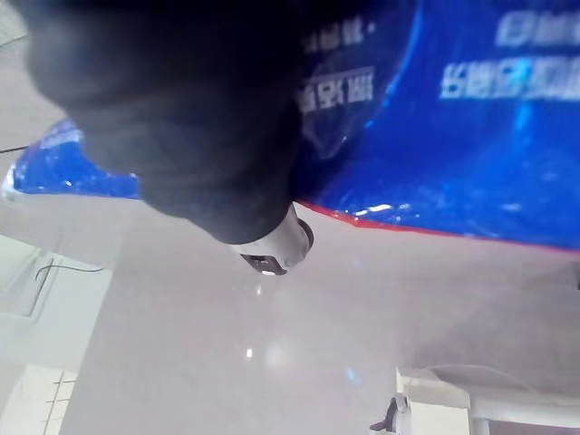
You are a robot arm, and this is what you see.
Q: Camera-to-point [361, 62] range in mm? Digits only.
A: 64
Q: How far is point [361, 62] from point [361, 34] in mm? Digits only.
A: 5
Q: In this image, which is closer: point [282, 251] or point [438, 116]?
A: point [438, 116]
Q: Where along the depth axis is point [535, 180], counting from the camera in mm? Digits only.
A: 61
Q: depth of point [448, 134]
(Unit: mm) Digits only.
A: 64
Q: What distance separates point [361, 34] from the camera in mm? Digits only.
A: 60
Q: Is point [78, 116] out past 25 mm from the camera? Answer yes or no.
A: Yes.
